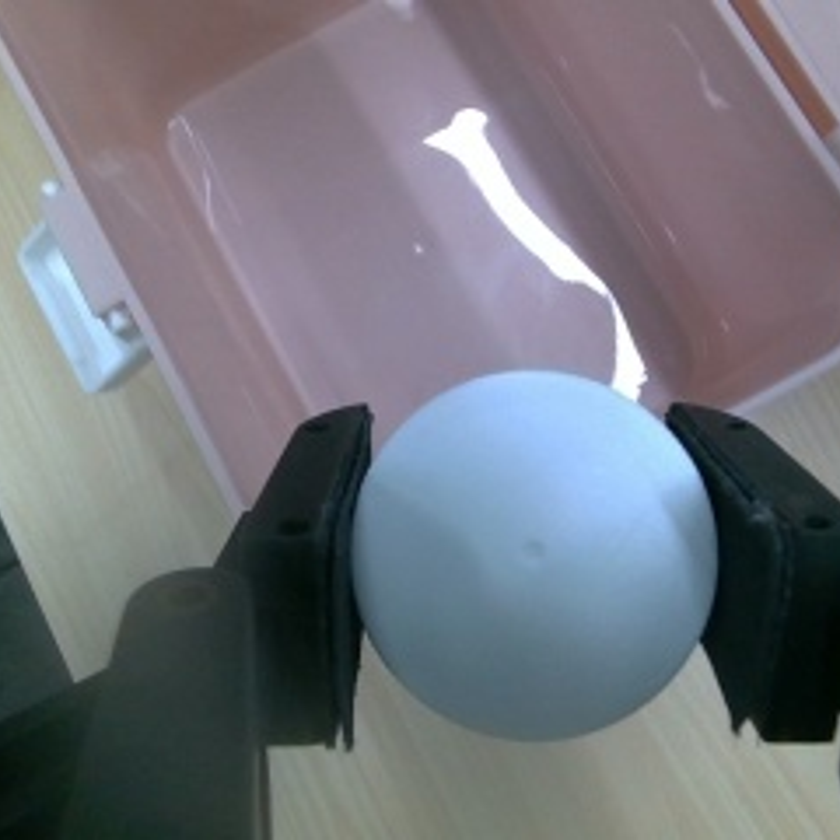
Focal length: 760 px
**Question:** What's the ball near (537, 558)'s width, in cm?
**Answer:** around 4.0 cm

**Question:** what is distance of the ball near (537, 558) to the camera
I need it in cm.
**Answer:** around 8.0 cm

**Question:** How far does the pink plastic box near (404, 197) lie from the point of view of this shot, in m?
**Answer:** around 0.306 m

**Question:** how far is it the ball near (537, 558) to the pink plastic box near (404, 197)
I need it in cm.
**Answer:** around 25.0 cm

